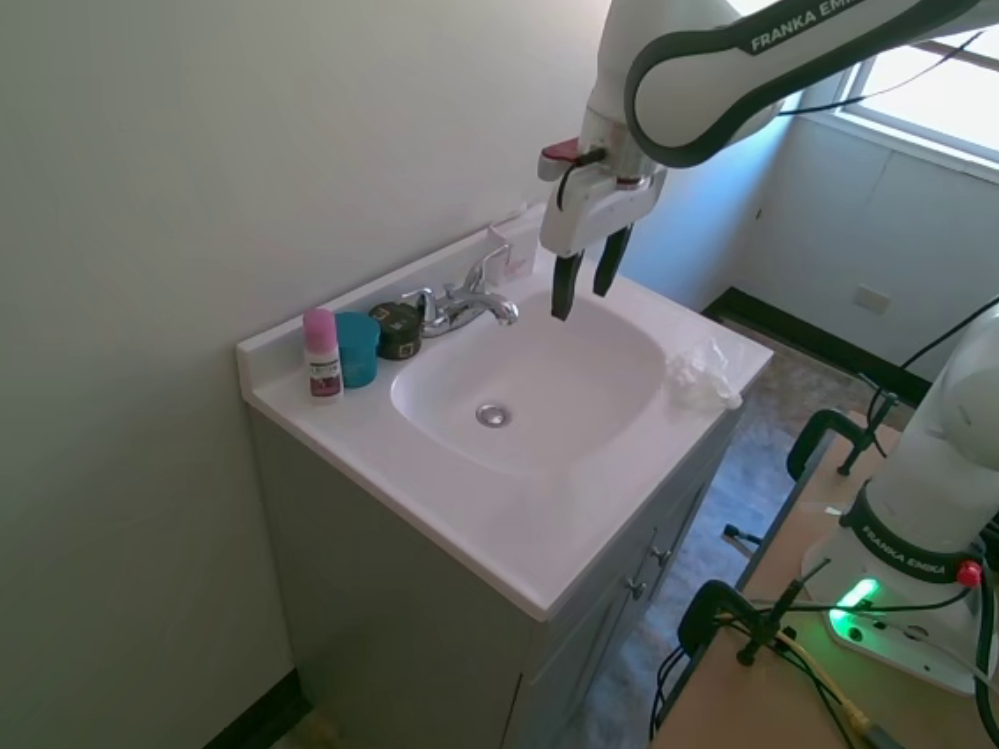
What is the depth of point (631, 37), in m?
0.610
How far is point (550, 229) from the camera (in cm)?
68.4
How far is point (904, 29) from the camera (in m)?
0.460
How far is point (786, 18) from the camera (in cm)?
48.3
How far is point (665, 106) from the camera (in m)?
0.536
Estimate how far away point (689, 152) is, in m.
0.552
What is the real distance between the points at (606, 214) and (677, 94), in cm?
19.6
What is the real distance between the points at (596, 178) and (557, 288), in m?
0.136
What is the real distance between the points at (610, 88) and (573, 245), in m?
0.146
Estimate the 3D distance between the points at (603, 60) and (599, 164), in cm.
9.1
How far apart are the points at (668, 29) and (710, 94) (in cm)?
12.5
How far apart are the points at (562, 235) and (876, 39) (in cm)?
30.0
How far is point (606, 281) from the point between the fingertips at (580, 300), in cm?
4.4
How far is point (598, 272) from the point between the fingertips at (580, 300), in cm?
4.6
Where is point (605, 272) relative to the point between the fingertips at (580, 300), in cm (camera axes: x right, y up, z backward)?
3.1, 3.6, -0.9
